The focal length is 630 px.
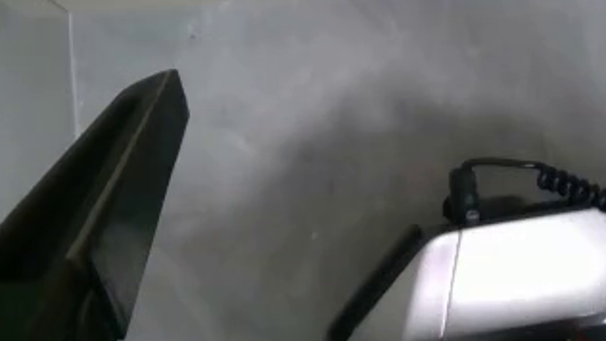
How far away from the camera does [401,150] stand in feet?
2.542

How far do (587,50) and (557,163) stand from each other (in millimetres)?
156

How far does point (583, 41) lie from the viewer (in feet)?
2.549

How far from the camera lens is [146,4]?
0.664 meters

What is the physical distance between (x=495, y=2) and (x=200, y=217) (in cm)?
46.0

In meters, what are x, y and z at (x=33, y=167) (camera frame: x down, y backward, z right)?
(-0.004, -0.652, -0.264)

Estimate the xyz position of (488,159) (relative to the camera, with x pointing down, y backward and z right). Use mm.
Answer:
(-13, -798, 244)

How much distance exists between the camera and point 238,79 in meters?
0.770

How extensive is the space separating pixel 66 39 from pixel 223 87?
0.189m

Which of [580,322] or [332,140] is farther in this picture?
[332,140]

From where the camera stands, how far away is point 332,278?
77.5 cm

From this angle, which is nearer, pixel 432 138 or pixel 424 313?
pixel 424 313

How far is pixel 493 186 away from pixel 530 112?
0.110 m

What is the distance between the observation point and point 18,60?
2.065 feet

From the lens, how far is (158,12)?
768 mm

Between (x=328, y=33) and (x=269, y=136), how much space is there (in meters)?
0.149

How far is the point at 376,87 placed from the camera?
2.539 feet

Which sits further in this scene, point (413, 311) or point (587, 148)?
point (587, 148)

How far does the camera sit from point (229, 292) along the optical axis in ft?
2.543

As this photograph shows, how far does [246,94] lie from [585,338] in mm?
461

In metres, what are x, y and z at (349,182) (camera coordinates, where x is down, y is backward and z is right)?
(0.015, -0.774, 0.061)
